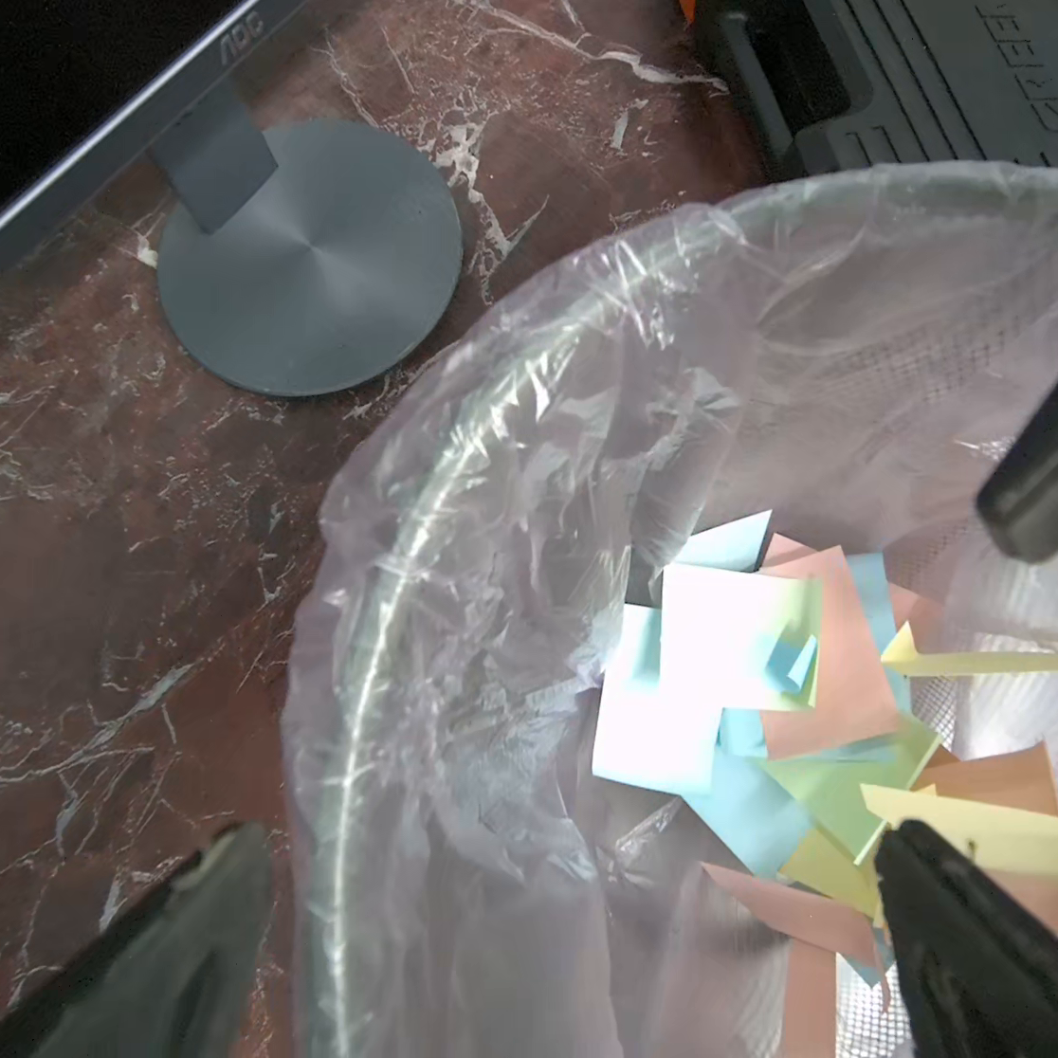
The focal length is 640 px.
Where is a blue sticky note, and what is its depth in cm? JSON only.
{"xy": [747, 807], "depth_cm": 26.4}
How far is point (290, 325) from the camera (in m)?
0.41
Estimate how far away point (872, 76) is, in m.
0.39
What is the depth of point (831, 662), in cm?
25.6
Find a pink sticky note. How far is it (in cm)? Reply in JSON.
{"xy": [797, 913], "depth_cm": 25.6}
